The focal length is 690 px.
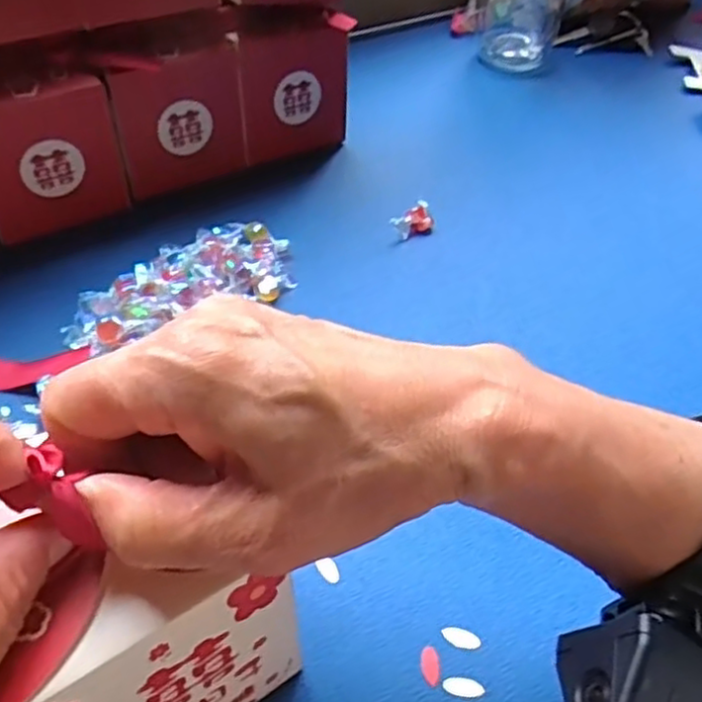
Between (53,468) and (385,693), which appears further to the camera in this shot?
(385,693)

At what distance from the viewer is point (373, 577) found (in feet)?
0.89

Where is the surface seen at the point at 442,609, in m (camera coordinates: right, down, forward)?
(0.035, 0.099, 0.263)

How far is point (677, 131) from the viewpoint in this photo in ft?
1.78

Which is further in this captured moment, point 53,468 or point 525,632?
point 525,632

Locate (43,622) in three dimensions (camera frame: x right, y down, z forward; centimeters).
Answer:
(-7.6, 6.7, 17.0)

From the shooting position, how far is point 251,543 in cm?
16.1

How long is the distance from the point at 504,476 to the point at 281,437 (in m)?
0.06

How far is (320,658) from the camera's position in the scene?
24.9 centimetres

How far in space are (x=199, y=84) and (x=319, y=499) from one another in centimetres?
34.8

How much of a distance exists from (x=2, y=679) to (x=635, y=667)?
0.15 m

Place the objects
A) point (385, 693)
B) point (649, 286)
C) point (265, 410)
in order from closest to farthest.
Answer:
point (265, 410)
point (385, 693)
point (649, 286)

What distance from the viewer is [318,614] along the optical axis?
0.26m

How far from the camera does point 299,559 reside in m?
0.17

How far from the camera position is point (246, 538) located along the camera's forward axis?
0.529 feet

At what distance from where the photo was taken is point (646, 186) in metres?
0.48

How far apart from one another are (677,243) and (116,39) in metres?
0.37

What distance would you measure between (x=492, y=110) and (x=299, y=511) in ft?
1.64

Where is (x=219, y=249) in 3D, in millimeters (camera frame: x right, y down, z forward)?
(-76, -58, 393)

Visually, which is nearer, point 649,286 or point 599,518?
point 599,518

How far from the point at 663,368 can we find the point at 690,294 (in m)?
0.07

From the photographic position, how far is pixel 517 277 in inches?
16.08

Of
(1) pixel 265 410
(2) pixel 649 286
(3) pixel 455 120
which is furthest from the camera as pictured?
(3) pixel 455 120
